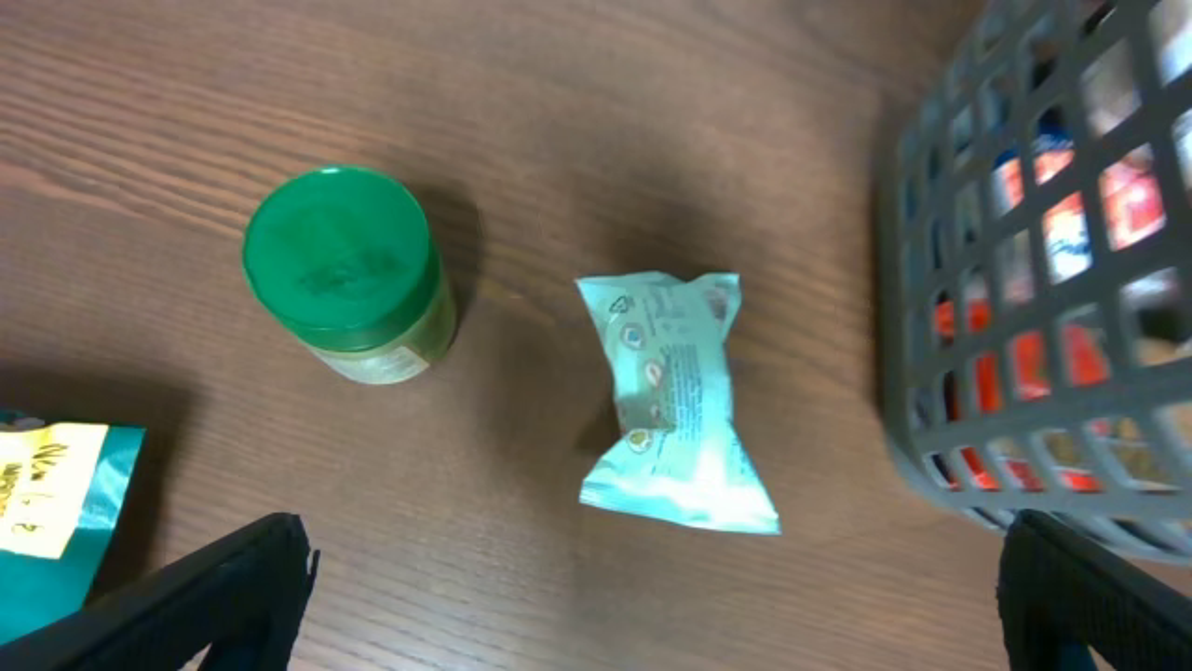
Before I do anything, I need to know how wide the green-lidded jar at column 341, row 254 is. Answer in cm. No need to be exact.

6 centimetres

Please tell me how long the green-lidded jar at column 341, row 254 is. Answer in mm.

94 millimetres

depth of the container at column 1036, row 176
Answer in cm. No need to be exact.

20 centimetres

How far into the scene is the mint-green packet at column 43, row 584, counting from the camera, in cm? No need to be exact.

21 centimetres

